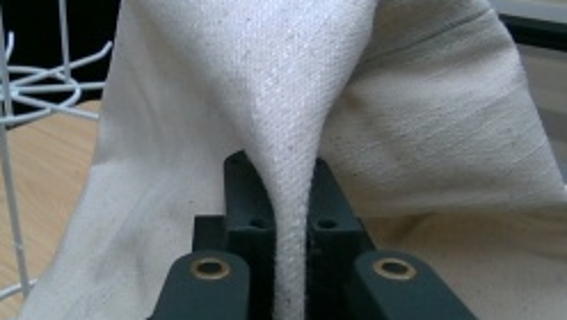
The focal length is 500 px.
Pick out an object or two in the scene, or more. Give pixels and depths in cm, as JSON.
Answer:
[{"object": "hat", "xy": [339, 76], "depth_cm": 9.4}]

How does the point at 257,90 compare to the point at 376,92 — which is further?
the point at 376,92

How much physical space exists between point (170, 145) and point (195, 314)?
0.109 m

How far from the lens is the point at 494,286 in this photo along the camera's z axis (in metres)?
0.160

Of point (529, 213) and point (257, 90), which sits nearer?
point (257, 90)

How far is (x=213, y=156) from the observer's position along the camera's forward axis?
0.459 ft

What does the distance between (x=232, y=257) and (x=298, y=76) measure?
36 millimetres

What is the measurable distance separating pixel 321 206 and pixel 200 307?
3.3 centimetres

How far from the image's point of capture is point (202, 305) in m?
0.062

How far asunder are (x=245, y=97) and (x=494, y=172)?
0.223 ft

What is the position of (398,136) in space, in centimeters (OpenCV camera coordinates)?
(2.8, -0.6, 12.7)

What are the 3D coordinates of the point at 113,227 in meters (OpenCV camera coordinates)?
(-0.059, 0.023, 0.167)

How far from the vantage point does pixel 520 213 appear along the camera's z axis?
14.1 cm

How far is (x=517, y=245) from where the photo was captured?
0.512 ft

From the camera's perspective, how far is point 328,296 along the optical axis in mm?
83

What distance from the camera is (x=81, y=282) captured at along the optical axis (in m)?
0.159

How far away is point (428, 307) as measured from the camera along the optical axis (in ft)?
0.213

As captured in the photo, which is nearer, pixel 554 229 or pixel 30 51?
pixel 554 229
